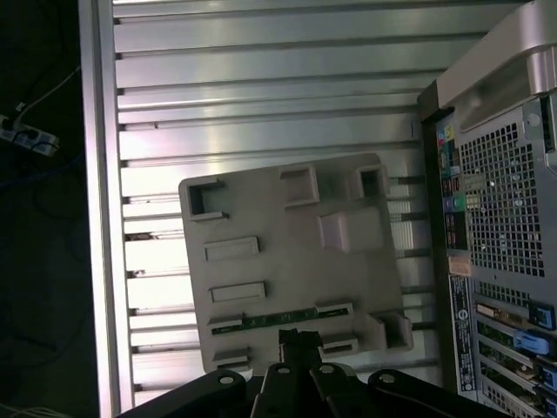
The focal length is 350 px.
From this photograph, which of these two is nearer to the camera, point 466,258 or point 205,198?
point 466,258

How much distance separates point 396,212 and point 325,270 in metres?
0.10

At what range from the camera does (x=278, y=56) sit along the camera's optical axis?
1.237 feet

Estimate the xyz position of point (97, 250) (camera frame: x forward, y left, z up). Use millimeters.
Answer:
(363, 190, -38)

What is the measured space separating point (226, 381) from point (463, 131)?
0.30 m

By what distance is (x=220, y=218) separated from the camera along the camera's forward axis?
35.3cm

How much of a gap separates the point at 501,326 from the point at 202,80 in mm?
372

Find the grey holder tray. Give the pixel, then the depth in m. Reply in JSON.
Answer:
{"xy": [287, 262], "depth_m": 0.360}

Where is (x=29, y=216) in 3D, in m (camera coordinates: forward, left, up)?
(1.147, 0.834, -0.008)

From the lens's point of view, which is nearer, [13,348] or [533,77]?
[533,77]

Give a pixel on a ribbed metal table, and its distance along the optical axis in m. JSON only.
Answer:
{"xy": [262, 78], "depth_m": 0.376}

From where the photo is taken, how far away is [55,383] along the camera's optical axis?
3.718ft

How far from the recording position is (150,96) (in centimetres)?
37.4

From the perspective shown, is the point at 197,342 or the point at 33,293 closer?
the point at 197,342

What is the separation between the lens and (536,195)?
0.23 m

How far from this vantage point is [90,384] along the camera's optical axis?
113.5 cm

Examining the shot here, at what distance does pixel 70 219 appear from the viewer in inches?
45.22

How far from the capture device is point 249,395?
114mm

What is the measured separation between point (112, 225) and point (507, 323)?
0.38 meters
